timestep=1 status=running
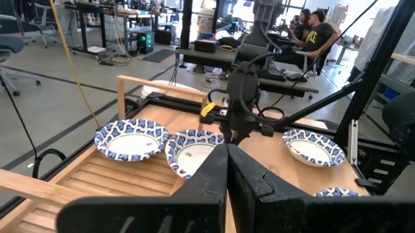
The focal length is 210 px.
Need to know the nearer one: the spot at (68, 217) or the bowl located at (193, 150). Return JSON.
{"result": "spot at (68, 217)"}
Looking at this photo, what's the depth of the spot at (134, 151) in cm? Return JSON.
{"result_cm": 52.6}
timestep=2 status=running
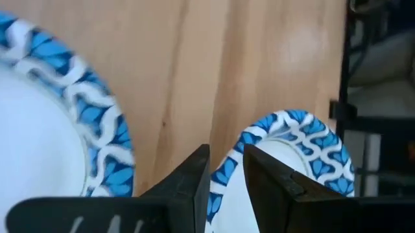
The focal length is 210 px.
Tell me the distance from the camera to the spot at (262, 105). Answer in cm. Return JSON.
{"result_cm": 22.1}
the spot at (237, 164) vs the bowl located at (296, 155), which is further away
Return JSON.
{"result": "bowl located at (296, 155)"}
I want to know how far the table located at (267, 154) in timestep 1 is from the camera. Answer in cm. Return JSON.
{"result_cm": 62.9}
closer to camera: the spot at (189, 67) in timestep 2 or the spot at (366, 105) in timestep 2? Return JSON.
{"result": "spot at (189, 67) in timestep 2"}
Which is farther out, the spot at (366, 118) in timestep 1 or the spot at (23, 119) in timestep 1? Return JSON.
{"result": "spot at (366, 118) in timestep 1"}
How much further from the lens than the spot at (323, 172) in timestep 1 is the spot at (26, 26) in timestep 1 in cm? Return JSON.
{"result_cm": 323.3}
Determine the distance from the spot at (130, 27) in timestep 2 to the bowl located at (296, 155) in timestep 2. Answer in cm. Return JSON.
{"result_cm": 20.6}
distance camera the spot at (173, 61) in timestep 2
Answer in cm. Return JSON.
{"result_cm": 17.9}
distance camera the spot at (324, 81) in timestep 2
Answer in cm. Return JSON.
{"result_cm": 26.7}
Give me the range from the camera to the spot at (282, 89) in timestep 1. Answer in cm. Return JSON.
{"result_cm": 108.0}
